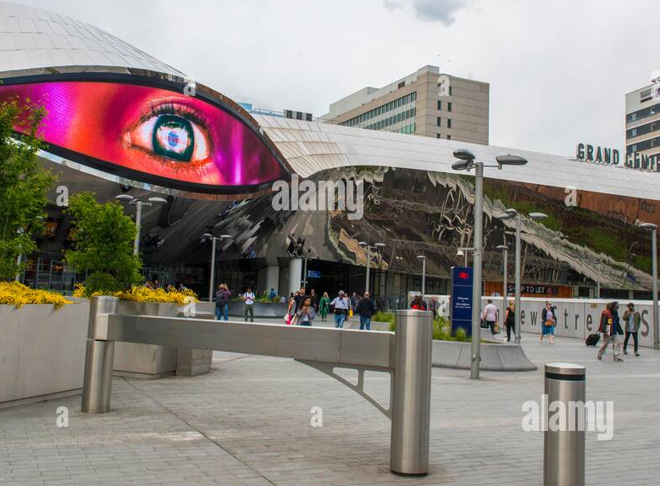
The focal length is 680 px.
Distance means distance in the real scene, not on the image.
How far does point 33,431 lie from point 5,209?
10.8ft

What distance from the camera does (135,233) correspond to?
474 inches

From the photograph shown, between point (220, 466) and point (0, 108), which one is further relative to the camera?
point (0, 108)

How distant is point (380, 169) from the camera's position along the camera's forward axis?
6090 cm

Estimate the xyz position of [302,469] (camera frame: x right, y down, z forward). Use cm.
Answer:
(-23, 191, 576)

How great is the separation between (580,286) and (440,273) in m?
17.9

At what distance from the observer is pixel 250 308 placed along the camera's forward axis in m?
30.1

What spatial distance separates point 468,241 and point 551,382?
62.4m

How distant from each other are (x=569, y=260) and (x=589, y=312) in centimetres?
4171

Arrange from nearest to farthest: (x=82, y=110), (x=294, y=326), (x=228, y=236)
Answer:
(x=294, y=326) → (x=82, y=110) → (x=228, y=236)

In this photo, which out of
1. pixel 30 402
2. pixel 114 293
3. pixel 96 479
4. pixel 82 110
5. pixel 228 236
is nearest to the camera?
pixel 96 479

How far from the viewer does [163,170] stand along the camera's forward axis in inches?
1722

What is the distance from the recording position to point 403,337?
18.4ft

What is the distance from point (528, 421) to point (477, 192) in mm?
8317

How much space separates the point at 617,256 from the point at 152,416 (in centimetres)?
7266

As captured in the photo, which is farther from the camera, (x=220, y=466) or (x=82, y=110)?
(x=82, y=110)

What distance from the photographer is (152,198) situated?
42527 mm

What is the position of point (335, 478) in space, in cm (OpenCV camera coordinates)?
(5, 190, 549)

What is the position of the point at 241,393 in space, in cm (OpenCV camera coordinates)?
(-131, 222, 999)

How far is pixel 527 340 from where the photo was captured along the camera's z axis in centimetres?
2860

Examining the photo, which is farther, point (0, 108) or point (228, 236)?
point (228, 236)

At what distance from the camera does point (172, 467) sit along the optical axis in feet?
18.4

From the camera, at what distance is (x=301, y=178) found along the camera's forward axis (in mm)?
55229
